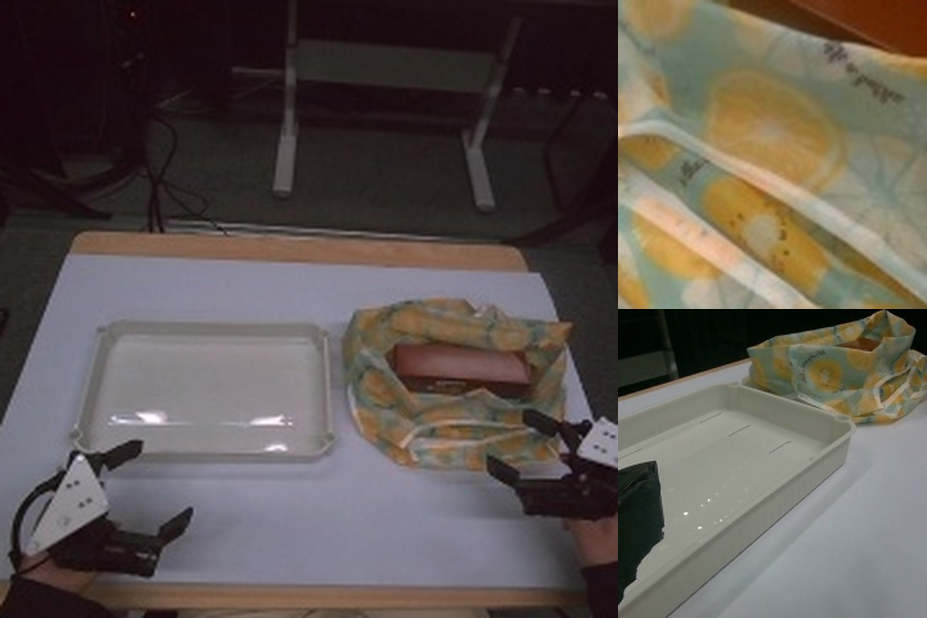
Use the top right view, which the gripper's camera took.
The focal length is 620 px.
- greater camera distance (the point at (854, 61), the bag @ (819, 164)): The bag @ (819, 164).
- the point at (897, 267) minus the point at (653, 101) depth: -0.032 meters.
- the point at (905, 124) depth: 0.178 meters.
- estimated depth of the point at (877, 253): 0.187 meters.
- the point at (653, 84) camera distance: 0.219 meters.
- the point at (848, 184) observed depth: 0.197 meters.
